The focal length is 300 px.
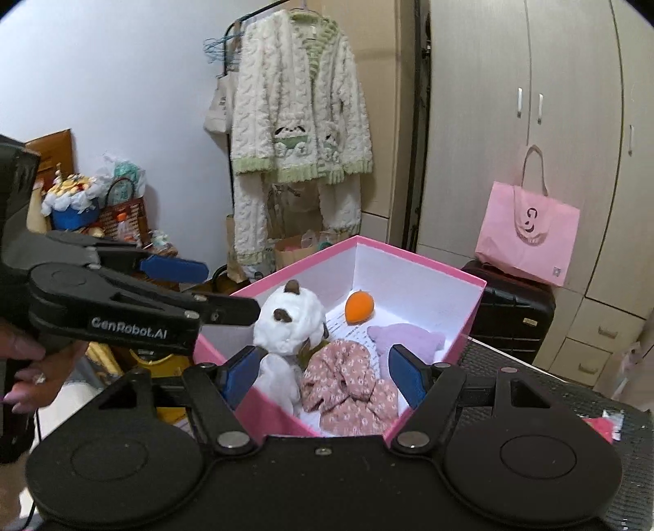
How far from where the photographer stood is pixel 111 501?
0.032m

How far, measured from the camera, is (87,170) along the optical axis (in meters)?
0.915

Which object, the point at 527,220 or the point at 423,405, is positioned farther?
the point at 527,220

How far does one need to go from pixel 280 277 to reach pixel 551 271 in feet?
2.693

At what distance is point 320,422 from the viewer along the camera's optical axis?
0.274 meters

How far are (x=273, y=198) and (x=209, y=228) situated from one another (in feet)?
1.210

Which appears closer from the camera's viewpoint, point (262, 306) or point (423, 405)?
point (423, 405)

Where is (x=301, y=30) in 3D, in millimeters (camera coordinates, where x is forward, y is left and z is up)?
(761, 75, 857)

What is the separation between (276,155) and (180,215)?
2.326 feet

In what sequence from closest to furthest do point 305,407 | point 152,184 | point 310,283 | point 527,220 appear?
1. point 305,407
2. point 310,283
3. point 527,220
4. point 152,184

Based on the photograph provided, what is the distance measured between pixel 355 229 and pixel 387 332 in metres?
1.022

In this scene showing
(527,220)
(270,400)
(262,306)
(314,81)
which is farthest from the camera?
(314,81)

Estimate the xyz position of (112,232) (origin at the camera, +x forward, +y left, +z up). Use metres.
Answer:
(0.950, 0.806, 0.201)

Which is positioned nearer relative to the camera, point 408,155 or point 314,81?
point 314,81

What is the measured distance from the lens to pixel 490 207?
32.56 inches

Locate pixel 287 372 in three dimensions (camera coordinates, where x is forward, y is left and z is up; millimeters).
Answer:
(279, 34, -83)

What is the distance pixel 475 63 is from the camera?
705 mm

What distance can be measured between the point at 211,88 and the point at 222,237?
801mm

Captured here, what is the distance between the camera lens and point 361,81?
105.2cm

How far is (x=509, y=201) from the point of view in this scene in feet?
2.602

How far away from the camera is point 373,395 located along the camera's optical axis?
0.281 metres

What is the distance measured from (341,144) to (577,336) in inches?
46.72

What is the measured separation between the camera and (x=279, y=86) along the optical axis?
0.804 metres
